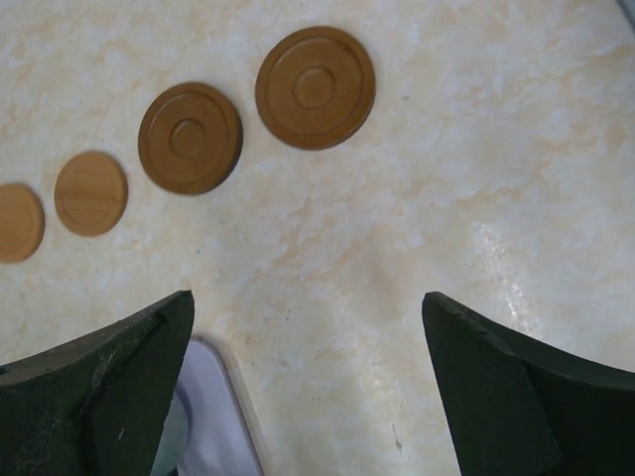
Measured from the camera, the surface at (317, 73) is 345 mm away.
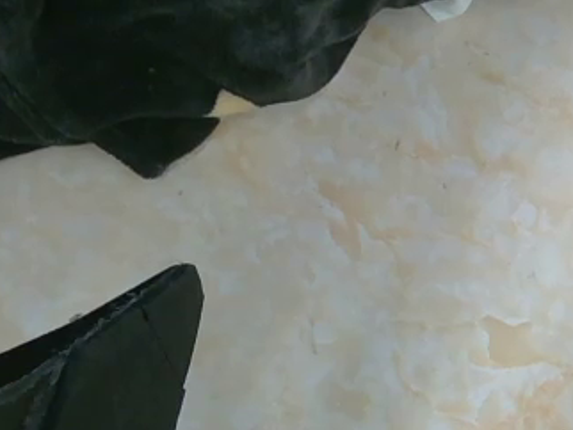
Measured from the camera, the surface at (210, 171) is 404 mm away.
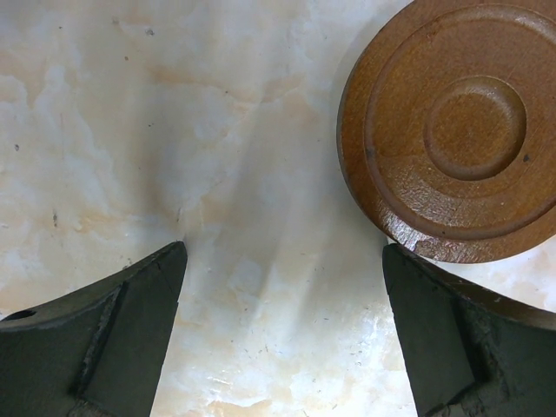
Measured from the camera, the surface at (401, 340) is 127 mm away.
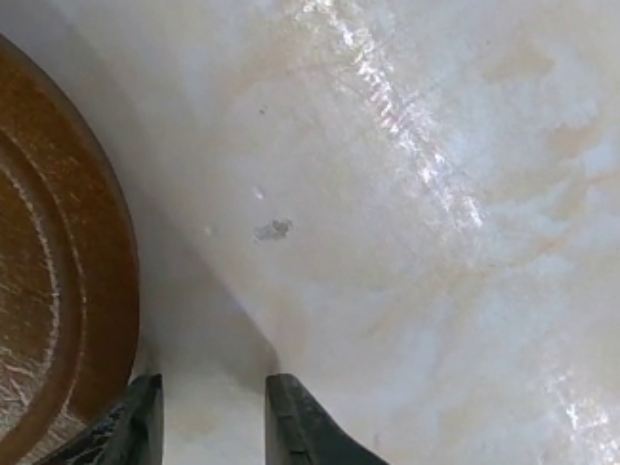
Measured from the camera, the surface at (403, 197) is 143 mm away.
